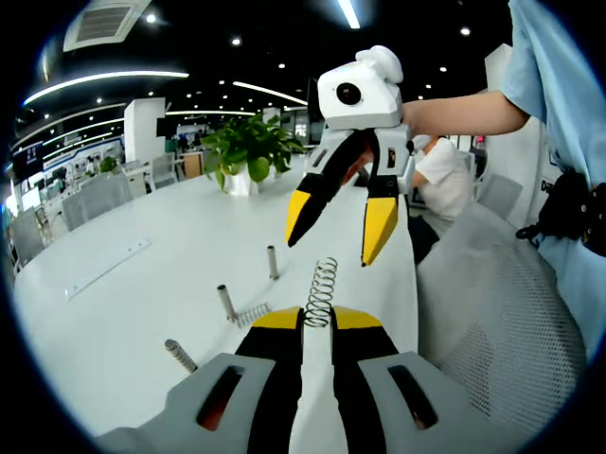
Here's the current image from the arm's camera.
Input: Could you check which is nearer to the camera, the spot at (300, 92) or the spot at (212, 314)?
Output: the spot at (212, 314)
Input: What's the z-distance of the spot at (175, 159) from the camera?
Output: 2943 millimetres
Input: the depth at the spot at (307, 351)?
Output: 191 millimetres
